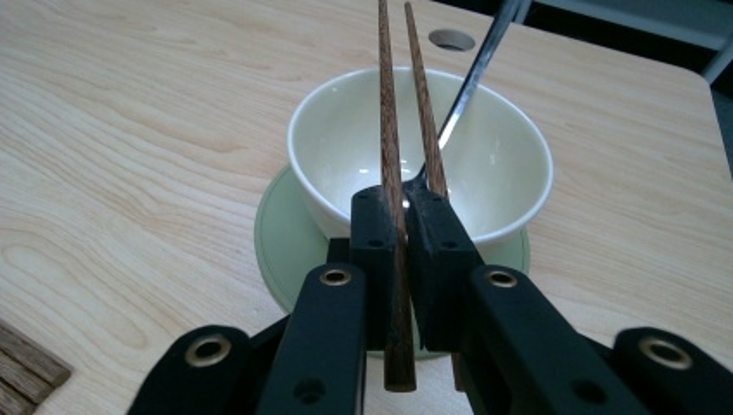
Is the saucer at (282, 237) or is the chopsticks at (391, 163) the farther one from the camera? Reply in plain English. Of the pair the saucer at (282, 237) and the chopsticks at (391, 163), the one farther out is the saucer.
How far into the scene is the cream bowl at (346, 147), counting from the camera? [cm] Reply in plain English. Looking through the camera, the cream bowl at (346, 147) is about 21.9 centimetres away.
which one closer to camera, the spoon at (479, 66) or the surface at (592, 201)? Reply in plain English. Looking at the spoon at (479, 66) and the surface at (592, 201), what sits nearer the lens is the spoon at (479, 66).
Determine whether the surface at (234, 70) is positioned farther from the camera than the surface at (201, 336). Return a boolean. True
